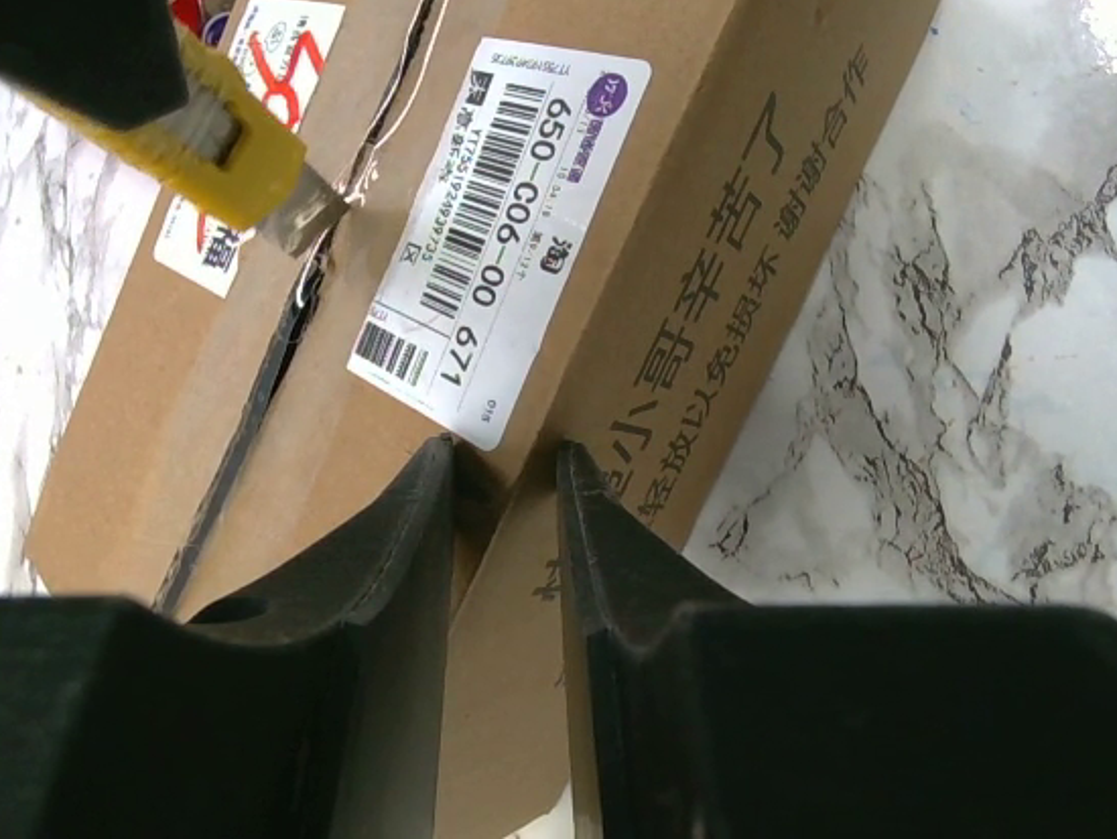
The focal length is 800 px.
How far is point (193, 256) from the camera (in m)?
0.20
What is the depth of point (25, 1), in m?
0.09
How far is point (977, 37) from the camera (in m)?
0.20
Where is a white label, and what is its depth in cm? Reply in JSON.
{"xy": [449, 340], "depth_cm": 15.3}
